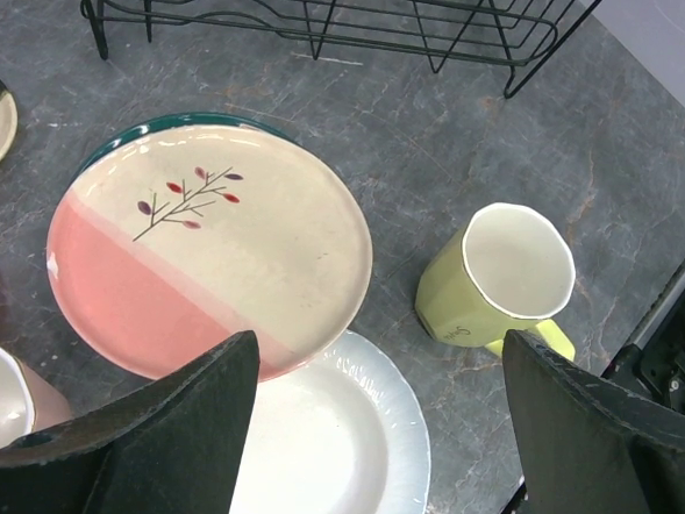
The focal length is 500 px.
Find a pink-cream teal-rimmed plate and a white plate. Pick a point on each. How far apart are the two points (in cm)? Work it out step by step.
Pink-cream teal-rimmed plate: at (209, 243), depth ≈ 34.5 cm
White plate: at (329, 499), depth ≈ 33.1 cm
Difference across the image ≈ 19.0 cm
Depth difference = 34.5 - 33.1 = 1.4 cm
Straight-line distance = sqrt(difference across the image^2 + depth difference^2) = sqrt(19.0^2 + 1.4^2) = 19.1 cm
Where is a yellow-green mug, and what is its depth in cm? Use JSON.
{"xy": [497, 280], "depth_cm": 36.7}
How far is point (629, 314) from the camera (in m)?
0.484
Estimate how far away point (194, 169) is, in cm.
37.1
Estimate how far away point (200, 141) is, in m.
0.383
